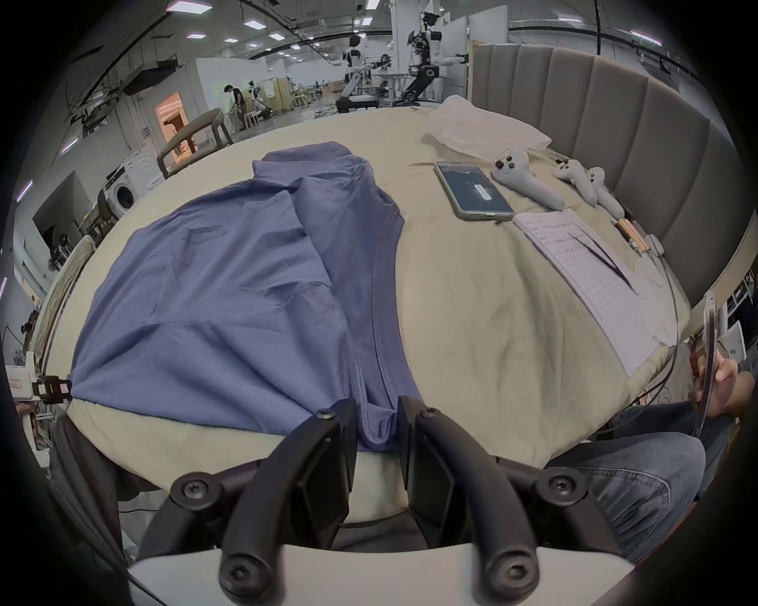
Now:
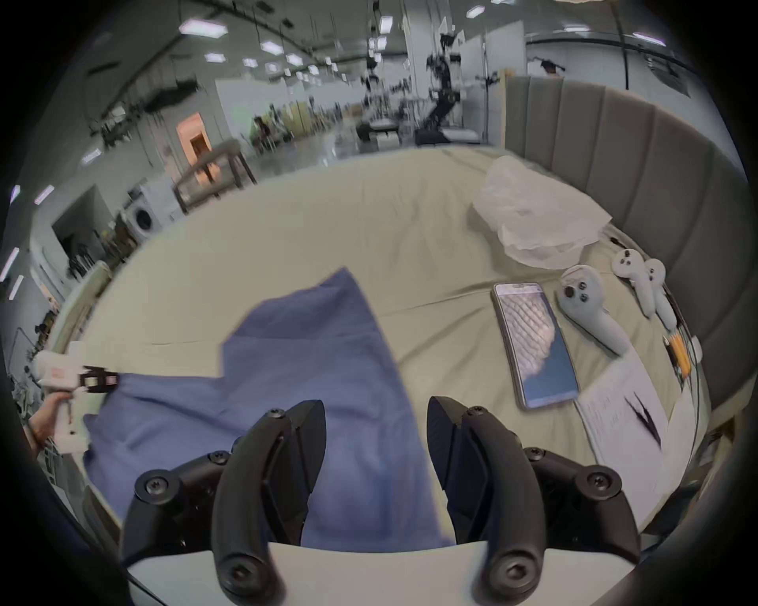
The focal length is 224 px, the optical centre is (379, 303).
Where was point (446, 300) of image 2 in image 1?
[396, 169]
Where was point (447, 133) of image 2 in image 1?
[423, 103]
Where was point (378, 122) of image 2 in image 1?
[358, 97]
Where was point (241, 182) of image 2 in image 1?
[223, 146]
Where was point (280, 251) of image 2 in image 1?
hidden
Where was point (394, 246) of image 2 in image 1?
[359, 150]
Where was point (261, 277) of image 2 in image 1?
hidden
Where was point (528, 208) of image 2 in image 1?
[466, 121]
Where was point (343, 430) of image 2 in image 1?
[307, 223]
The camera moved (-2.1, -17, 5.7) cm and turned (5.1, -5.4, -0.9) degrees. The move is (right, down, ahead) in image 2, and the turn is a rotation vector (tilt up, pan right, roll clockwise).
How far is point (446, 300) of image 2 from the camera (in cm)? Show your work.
Same point in image 1: (396, 169)
Lens distortion: too large to triangulate
Depth by eye ≈ 25.4 cm
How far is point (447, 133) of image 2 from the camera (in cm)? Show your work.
Same point in image 1: (423, 103)
Lens distortion: too large to triangulate
Depth by eye ≈ 177.7 cm
